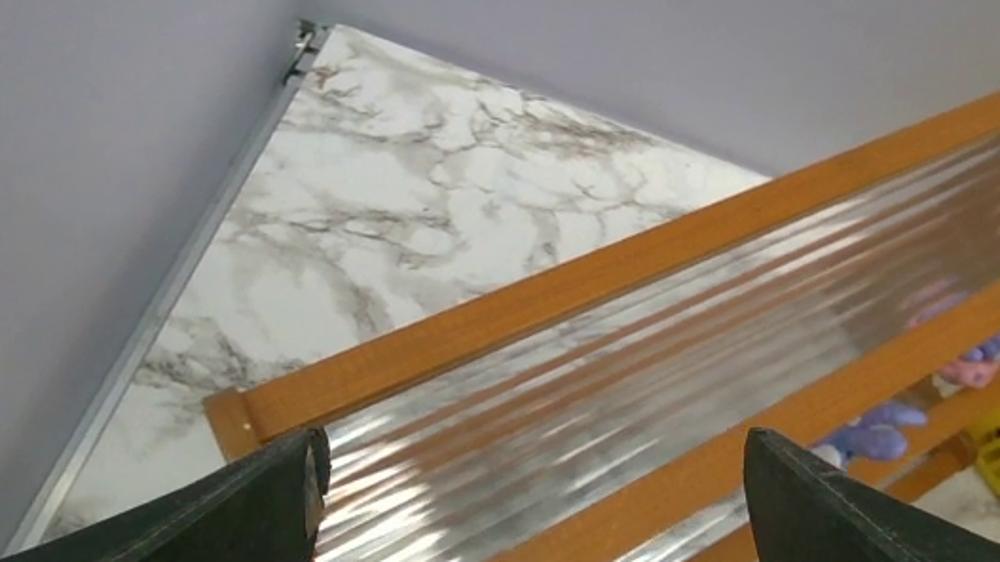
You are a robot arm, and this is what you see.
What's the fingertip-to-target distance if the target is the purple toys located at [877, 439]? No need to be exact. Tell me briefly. Distance is 23 cm.
